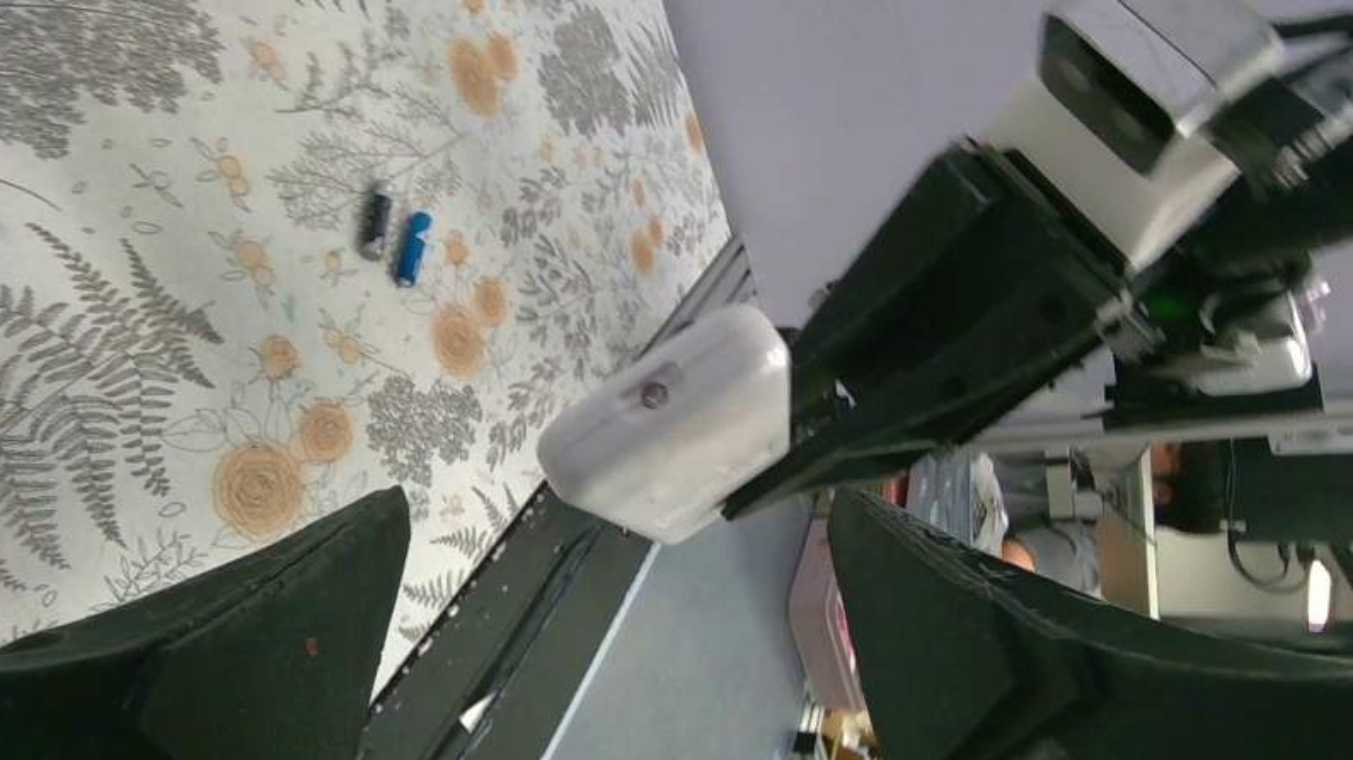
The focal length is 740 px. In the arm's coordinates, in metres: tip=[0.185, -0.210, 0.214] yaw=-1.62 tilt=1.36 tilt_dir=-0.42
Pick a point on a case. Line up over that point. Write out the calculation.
Case: pixel (677, 430)
Where the gripper would land: (106, 551)
Offset right in the image ≈ -0.006 m, ignoring height (the point only appears right of the landing spot because of the viewpoint)
Offset up in the image ≈ 0.014 m
Image right, in the arm's axes = (cos(yaw), sin(yaw)) = (cos(-1.62), sin(-1.62)) = (-0.049, -0.999)
Image up, in the arm's axes = (-sin(yaw), cos(yaw)) = (0.999, -0.049)
Move = offset right × image right + offset up × image up = -0.006 × (-0.049, -0.999) + 0.014 × (0.999, -0.049) = (0.014, 0.005) m
New position = tip + move = (0.185, -0.210) + (0.014, 0.005) = (0.199, -0.205) m
Distance to move = √(0.014² + 0.005²) = 0.015 m
Already lined up (within 0.02 m)? 0.015 < 0.02, so yes
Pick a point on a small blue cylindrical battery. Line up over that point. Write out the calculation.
Small blue cylindrical battery: pixel (406, 271)
Where the gripper would land: (106, 551)
Offset right in the image ≈ 0.110 m
Offset up in the image ≈ 0.152 m
Image right, in the arm's axes = (cos(yaw), sin(yaw)) = (cos(-1.62), sin(-1.62)) = (-0.049, -0.999)
Image up, in the arm's axes = (-sin(yaw), cos(yaw)) = (0.999, -0.049)
Move = offset right × image right + offset up × image up = 0.110 × (-0.049, -0.999) + 0.152 × (0.999, -0.049) = (0.146, -0.117) m
New position = tip + move = (0.185, -0.210) + (0.146, -0.117) = (0.331, -0.327) m
Distance to move = √(0.146² + (-0.117)²) = 0.187 m
Already lined up (within 0.02 m)? 0.187 ≥ 0.02, so no
